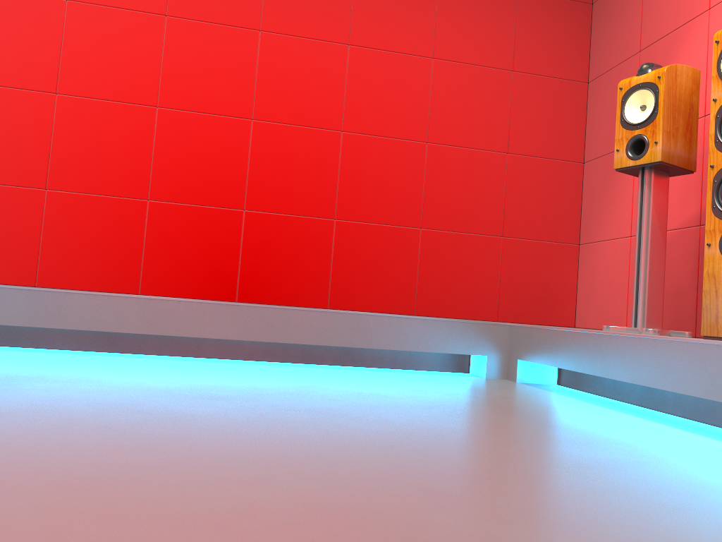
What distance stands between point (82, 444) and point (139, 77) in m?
2.70

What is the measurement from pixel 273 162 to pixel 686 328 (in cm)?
222

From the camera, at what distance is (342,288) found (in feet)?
11.4

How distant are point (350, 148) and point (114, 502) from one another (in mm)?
2919

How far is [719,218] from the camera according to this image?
1945mm

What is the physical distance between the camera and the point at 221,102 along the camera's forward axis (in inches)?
134

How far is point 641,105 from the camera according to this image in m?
2.44

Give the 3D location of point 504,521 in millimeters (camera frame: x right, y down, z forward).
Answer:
(189, 330, 822)

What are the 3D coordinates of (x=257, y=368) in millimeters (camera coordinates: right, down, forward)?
(-407, 385, 2466)

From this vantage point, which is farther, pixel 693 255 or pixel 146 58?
pixel 146 58

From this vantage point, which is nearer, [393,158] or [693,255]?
[693,255]

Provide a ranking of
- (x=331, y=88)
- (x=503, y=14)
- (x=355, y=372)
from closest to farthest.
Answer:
(x=355, y=372), (x=331, y=88), (x=503, y=14)

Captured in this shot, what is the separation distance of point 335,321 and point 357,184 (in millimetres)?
1119

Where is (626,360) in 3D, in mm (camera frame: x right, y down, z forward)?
(835, 280, 1966)

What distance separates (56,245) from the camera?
10.5 feet

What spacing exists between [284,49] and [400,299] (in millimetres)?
1537

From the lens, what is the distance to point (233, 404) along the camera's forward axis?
5.18ft

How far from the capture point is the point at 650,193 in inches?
94.4

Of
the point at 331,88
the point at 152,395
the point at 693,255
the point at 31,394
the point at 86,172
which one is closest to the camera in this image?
the point at 31,394

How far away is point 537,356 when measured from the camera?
253 centimetres

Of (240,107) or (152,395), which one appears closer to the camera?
(152,395)

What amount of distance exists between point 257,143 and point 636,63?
6.87 ft

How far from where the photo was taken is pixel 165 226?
330cm
